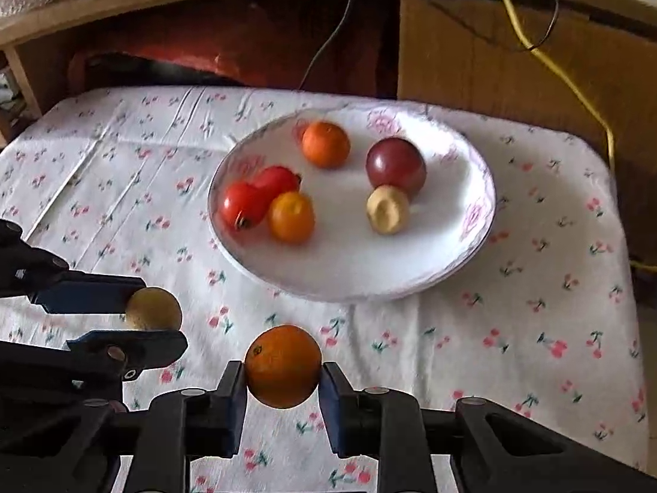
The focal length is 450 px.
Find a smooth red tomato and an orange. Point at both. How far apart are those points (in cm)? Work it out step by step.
Smooth red tomato: at (243, 208), depth ≈ 26.1 cm
Orange: at (282, 360), depth ≈ 13.9 cm
Offset across the image ≈ 6.8 cm
Depth offset = 26.1 - 13.9 = 12.2 cm
Total distance = √(offset across the image² + depth offset²) = √(6.8² + 12.2²) = 14.0 cm
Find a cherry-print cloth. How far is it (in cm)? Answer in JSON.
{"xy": [532, 327], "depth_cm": 22.6}
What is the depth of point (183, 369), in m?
0.24
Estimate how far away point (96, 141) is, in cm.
39.7
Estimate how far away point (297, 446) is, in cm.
20.9
